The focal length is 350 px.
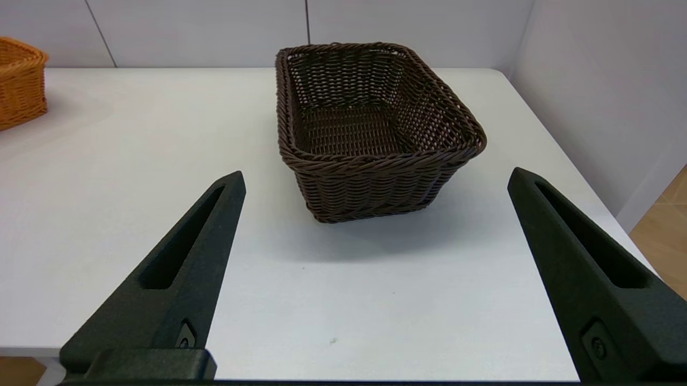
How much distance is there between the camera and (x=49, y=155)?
18.63 inches

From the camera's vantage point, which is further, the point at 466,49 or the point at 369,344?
the point at 466,49

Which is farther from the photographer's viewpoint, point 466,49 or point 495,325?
point 466,49

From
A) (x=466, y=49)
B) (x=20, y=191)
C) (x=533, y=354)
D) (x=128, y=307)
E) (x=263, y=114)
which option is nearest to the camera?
(x=128, y=307)

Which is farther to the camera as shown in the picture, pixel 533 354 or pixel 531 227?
pixel 533 354

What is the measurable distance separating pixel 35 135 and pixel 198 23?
1.064ft

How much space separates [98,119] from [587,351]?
2.206ft

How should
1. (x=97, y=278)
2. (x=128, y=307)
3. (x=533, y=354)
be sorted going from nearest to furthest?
(x=128, y=307) → (x=533, y=354) → (x=97, y=278)

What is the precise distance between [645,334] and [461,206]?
0.325m

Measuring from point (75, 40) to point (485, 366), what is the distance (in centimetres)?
86.8

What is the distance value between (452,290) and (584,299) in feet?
0.751

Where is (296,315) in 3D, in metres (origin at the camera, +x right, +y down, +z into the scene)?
(-0.039, 0.099, 0.284)

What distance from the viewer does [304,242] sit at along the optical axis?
344 millimetres

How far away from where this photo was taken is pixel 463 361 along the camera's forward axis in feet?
0.829

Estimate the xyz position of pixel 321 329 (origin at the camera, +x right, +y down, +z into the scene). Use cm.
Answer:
(-1.8, 10.7, 27.3)

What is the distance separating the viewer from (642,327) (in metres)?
0.066

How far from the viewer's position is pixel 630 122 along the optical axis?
388mm

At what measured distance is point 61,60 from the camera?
702 millimetres

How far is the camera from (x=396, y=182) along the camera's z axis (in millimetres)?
315

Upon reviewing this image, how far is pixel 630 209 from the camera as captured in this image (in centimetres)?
39.5

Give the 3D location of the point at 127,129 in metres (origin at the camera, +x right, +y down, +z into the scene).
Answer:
(-0.330, -0.100, 0.524)

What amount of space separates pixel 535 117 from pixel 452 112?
25.2 cm

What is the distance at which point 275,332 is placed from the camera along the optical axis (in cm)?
27.3
